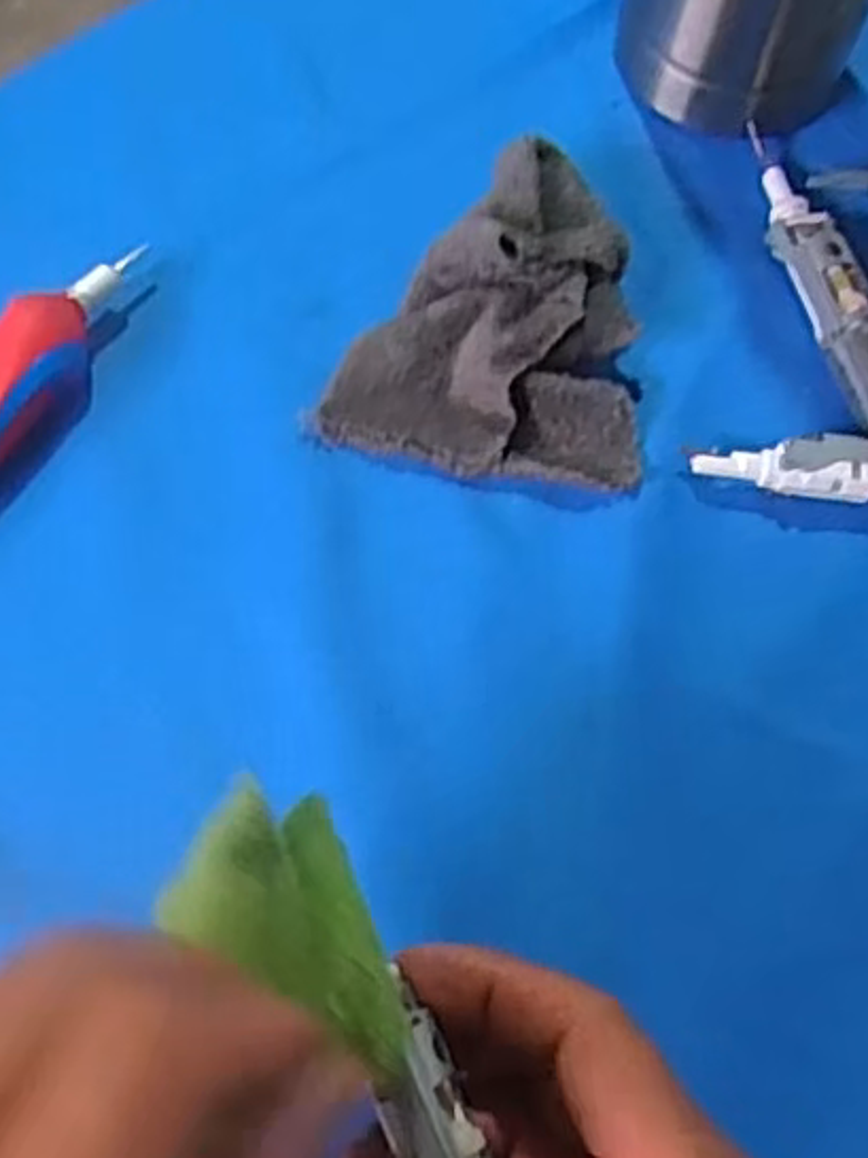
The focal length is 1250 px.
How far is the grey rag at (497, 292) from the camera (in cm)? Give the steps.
Endpoints: (530, 135), (530, 481)
True span ≈ 10.4 cm
Span in the image = 481 - 135 = 346 px
Depth = focal length · true span / span in the image = 1250 · 10.4 / 346 = 37.6 cm
